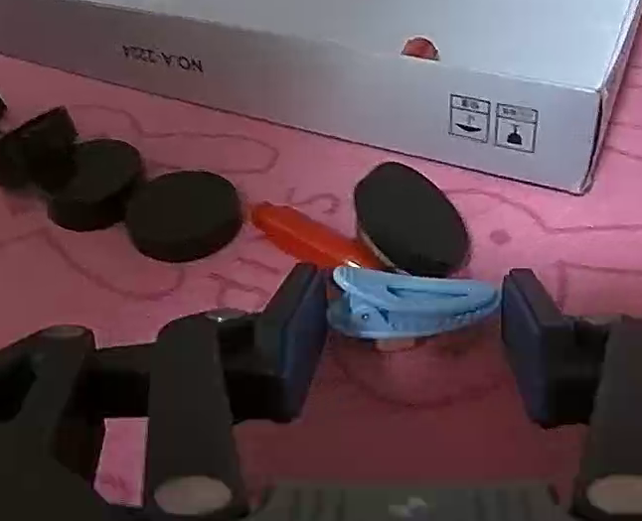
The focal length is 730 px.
Prompt: what is distance between the surface at column 96, row 244 and the surface at column 397, row 354
I need it in centimeters. Tell me briefly.
Response: ~9.4 cm

Prompt: Please estimate how far the surface at column 556, row 254 lies from the surface at column 156, row 462. I need it in centimeters. Tell me briefly.
Response: It's about 15.5 cm.

Prompt: What is the depth value of the surface at column 156, row 462 in centimeters? Tell me briefly.
Response: Estimated at 6.9 cm.

Prompt: Depth to the surface at column 140, row 307, please. I need it in centimeters. Tell me briefly.
Response: Approximately 19.4 cm.

Prompt: At what distance from the camera does the surface at column 486, row 24 appear in centimeters? Tell me briefly.
Response: Close to 30.1 cm.

Prompt: I need to know: is the surface at column 227, row 292 over 33 cm from the camera?
Response: no

Prompt: is the camera less than 29 cm away from the surface at column 556, row 254
Response: yes

Prompt: how far away is the surface at column 397, row 354 from the camera in this shot
I need it in centimeters. Tell me briefly.
Response: Its depth is about 17.7 cm.

